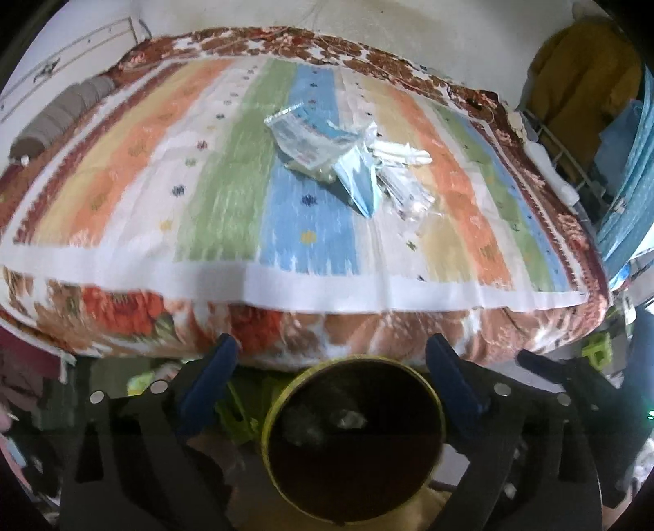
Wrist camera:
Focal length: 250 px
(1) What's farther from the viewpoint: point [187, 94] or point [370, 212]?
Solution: Point [187, 94]
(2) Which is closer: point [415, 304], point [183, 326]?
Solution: Point [183, 326]
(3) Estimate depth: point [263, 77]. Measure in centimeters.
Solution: 53.6cm
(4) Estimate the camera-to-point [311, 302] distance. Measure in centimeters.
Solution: 26.9cm
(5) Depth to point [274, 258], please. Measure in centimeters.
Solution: 27.8cm
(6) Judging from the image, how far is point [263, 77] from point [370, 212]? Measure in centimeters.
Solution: 56.2cm
